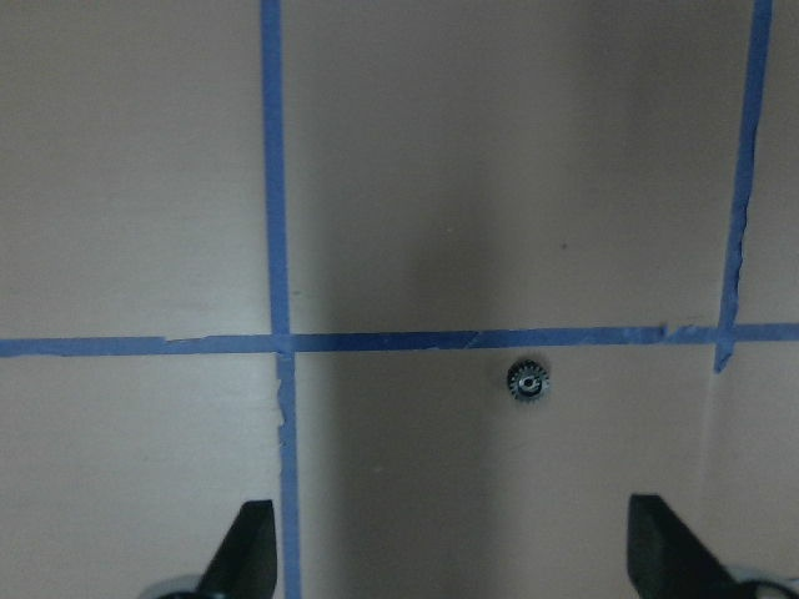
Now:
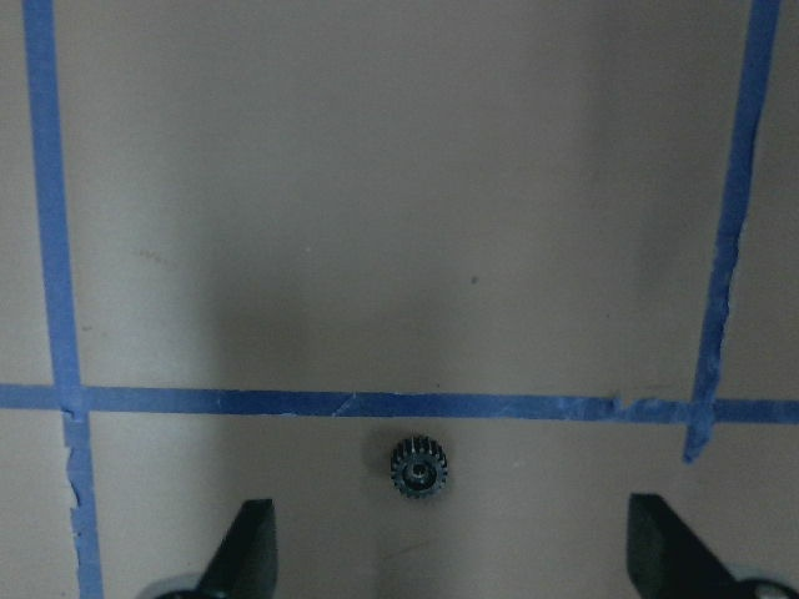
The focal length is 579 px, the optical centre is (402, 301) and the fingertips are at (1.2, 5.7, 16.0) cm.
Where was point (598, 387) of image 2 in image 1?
[652, 319]
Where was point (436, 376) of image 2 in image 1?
[538, 316]
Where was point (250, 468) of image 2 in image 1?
[406, 389]
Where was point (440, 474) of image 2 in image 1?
[543, 385]
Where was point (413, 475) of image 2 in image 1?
[525, 386]
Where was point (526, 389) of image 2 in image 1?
[601, 323]
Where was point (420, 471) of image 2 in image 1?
[529, 383]
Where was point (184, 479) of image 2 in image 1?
[359, 400]
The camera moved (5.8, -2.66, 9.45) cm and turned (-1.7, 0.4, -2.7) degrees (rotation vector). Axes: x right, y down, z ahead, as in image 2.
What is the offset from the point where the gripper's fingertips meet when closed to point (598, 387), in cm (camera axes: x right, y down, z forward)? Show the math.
Same point in image 1: (652, 319)
Lens distortion: small
Without the rotation = (652, 319) rotated by (1.7, -0.4, 2.7) degrees = (646, 313)
Shift in y = 313 − 387 = -74 px
Pixels from centre = 313 − 301 = 12 px
Depth = (focal length × move down − pixels from centre × move ahead) / shift = (579 × (-2.66) − 12 × 9.45) / (-74) = (-1540.14 − 113.4) / (-74) = -1653.54 / (-74) = 22.3 cm
Right of the camera = (x − centre x) × depth / focal length = (598 − 402) × 22.3 / 579 = 7.5 cm
Down from the camera = (y − centre y) × depth / focal length = (387 − 301) × 22.3 / 579 = 3.3 cm
Offset = (right, down, depth) − fingertips = (7.5, 3.3, 22.3) − (1.2, 5.7, 16.0) = (6.3, -2.4, 6.3) cm
Between the fingers? no
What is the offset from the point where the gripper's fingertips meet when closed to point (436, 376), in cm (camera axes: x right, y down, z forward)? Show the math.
Same point in image 1: (538, 316)
Lens distortion: small
Without the rotation = (538, 316) rotated by (1.7, -0.4, 2.7) degrees = (533, 305)
Shift in x = 533 − 436 = 97 px
Pixels from centre = 533 − 402 = 131 px
Depth = (focal length × move right − pixels from centre × move ahead) / shift = (579 × 5.8 − 131 × 9.45) / 97 = (3358.2 − 1237.95) / 97 = 2120.25 / 97 = 21.9 cm
Right of the camera = (x − centre x) × depth / focal length = (436 − 402) × 21.9 / 579 = 1.3 cm
Down from the camera = (y − centre y) × depth / focal length = (376 − 301) × 21.9 / 579 = 2.8 cm
Offset = (right, down, depth) − fingertips = (1.3, 2.8, 21.9) − (1.2, 5.7, 16.0) = (0.1, -2.9, 5.9) cm
Between the fingers? no
